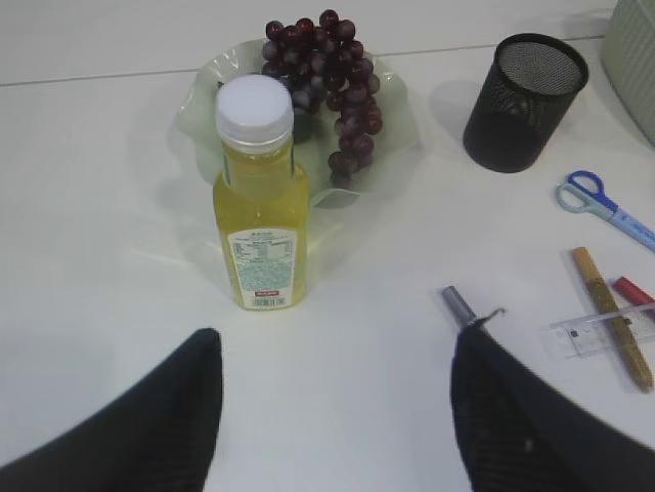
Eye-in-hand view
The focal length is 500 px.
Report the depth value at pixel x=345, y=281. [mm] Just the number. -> 434
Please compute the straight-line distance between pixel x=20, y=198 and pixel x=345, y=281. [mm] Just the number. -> 303
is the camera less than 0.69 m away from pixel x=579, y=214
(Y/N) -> Y
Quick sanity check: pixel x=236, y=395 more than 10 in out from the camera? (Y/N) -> Y
